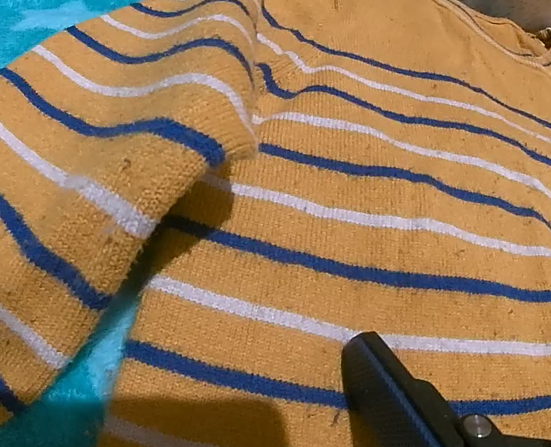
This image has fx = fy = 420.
The segment joining the small orange sweater at (x=345, y=233) and the point at (x=63, y=117) has a length of eleven centimetres.
When the point at (x=22, y=252) and the small orange sweater at (x=345, y=233) are compared by distance to the camera, the closer is the point at (x=22, y=252).
The range from the camera to the point at (x=145, y=345) is ten centimetres.
Measured from the camera, the point at (x=93, y=108) is fourteen centimetres away.
distance from the point at (x=417, y=419) to the point at (x=93, y=108) is roughly fourteen centimetres
As far as I can tell, the point at (x=427, y=340) is twelve centimetres from the camera.
The straight-line distance between the point at (x=427, y=340) and the point at (x=112, y=199) is ten centimetres.
Comparing the point at (x=417, y=419) with the point at (x=112, y=199), the nearer to the camera is the point at (x=417, y=419).
